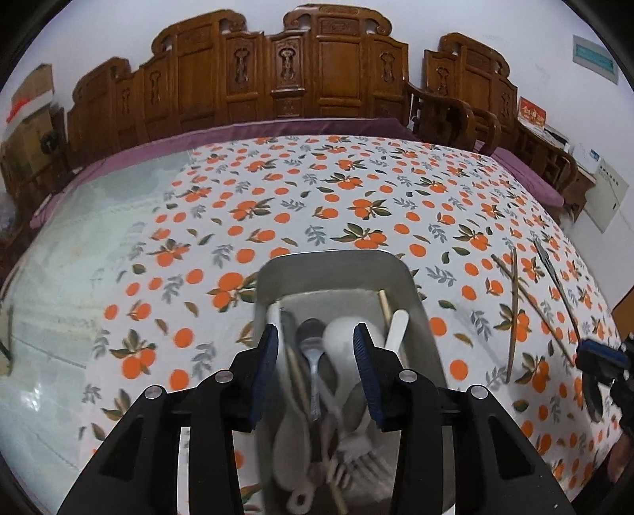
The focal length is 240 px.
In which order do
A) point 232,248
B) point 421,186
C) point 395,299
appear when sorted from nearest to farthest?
point 395,299, point 232,248, point 421,186

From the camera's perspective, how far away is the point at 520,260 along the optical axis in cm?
27.6

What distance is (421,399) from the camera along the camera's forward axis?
0.06 meters

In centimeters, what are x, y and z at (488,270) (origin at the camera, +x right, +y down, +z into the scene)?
(22.5, 0.1, 26.2)

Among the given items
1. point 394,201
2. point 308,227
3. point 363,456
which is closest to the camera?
point 363,456

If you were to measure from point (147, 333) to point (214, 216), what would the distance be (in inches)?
7.30

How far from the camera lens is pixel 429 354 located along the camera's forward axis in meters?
0.15

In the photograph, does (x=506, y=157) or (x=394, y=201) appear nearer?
(x=394, y=201)

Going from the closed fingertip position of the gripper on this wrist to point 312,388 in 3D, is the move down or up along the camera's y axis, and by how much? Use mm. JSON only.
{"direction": "down", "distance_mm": 55}

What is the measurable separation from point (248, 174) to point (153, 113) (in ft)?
3.63

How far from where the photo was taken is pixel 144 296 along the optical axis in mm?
228

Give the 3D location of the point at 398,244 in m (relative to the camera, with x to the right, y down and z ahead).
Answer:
(0.100, -0.030, 0.284)

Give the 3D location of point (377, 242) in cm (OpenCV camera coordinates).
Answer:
(7.4, -3.3, 28.6)

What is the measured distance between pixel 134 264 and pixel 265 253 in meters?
0.18

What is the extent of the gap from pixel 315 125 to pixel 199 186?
73.3cm

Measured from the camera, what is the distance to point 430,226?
1.022 ft

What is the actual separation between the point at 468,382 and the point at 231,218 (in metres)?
0.34

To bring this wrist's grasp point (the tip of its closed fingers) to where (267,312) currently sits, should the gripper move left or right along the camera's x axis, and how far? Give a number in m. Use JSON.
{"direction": "left", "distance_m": 0.042}

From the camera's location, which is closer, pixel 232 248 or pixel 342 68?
pixel 232 248

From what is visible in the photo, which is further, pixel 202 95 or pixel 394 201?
pixel 202 95

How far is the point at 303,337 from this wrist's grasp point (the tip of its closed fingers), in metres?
0.07

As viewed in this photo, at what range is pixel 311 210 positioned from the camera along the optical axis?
0.32 metres

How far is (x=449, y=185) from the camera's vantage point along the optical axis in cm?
39.7

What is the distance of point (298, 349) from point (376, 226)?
19.1cm

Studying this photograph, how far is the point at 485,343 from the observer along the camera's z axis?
7.83 inches

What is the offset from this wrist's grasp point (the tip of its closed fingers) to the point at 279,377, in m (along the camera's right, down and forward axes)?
(-0.028, 0.050, 0.046)

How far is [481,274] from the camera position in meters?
0.26
